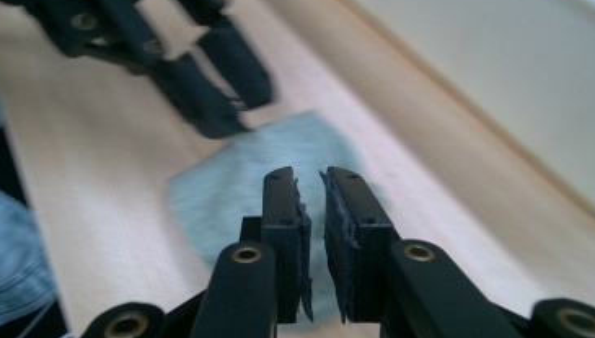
Is it the case that the spot at [488, 178] is closer to the camera than the spot at [473, 293]? Write 1 for yes and 0 for no. 0
Of the spot at [354, 255] and the spot at [504, 128], which one is farther from the camera? spot at [504, 128]
how far the spot at [473, 293] from the spot at [488, 178]
Answer in cm. 13.1
Estimate how far from the lens the spot at [121, 160] is. Answer in cm. 17.6
What's the distance to the spot at [344, 22] from the camera position? Answer in cm. 21.3
How far back from the lens is the spot at [423, 17]? Answer in cm. 19.0
What's the as-the-crow-flies distance from the spot at [504, 128] to the spot at [344, 22]? Answer in cm. 10.5
How far is it from the spot at [121, 160] over to the spot at [354, 255]? Answer in cm. 14.9
